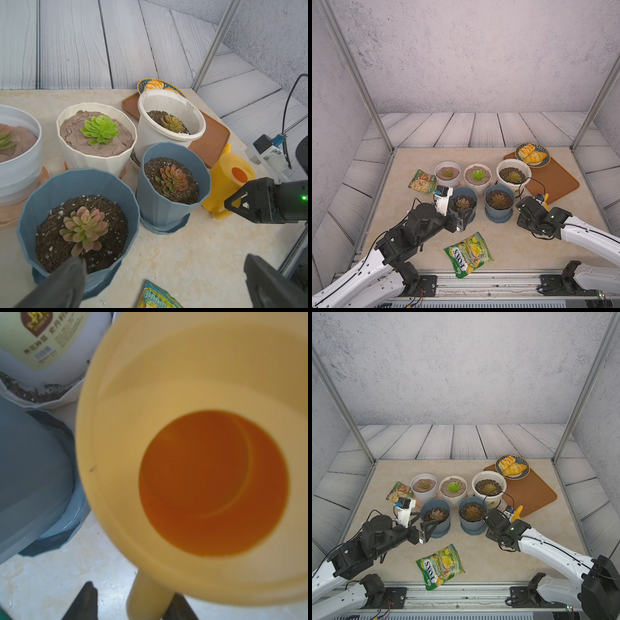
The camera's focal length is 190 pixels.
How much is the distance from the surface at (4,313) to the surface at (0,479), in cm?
8.0
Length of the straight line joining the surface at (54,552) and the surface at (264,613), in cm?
20.5
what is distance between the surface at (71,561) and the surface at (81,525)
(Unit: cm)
4.2
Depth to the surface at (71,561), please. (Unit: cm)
18.5
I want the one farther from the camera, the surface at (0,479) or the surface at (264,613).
surface at (264,613)
